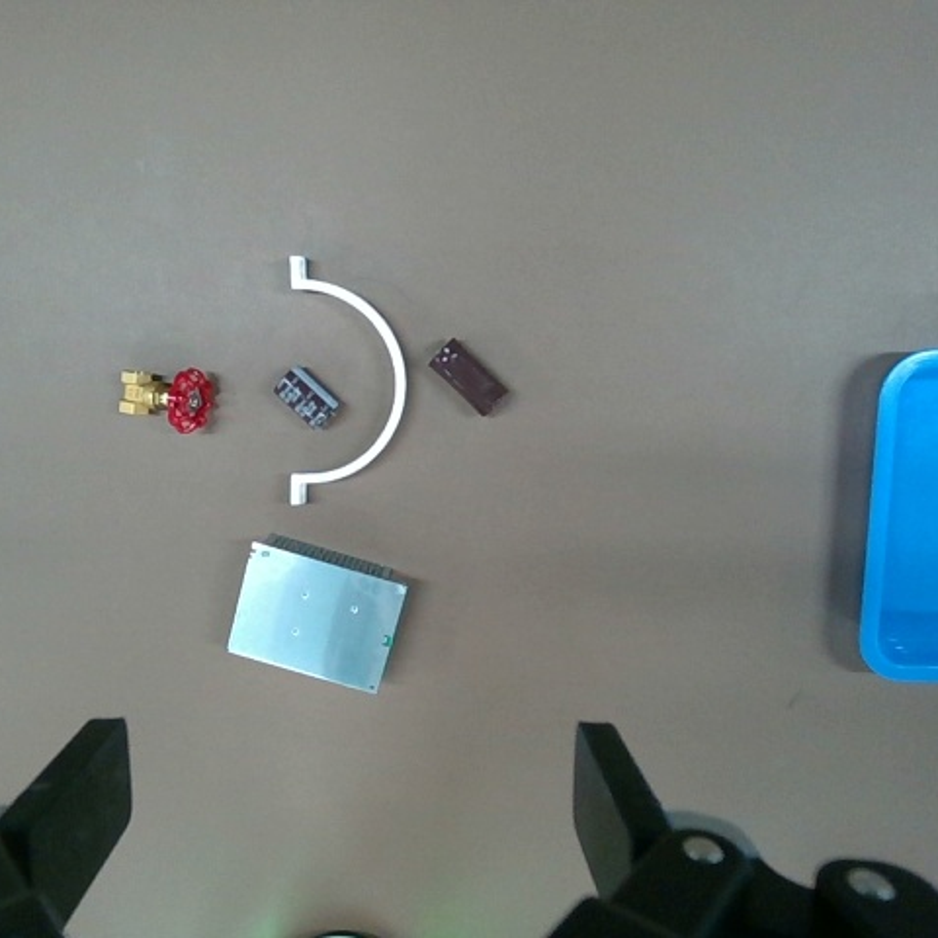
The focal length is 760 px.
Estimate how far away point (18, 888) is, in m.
0.091
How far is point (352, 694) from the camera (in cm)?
66.9
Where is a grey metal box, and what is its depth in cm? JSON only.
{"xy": [323, 620], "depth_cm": 62.1}
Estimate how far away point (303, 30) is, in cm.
58.3
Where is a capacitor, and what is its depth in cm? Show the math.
Position in the image: (466, 374)
Opposite edges: (439, 348), (499, 406)
Size in pixels = √((499 - 439)² + (406 - 348)²) = 83 px
Actual size ≈ 6.6 cm
Distance = focal length · actual size / size in pixels = 760 · 6.6 / 83 = 60.4 cm
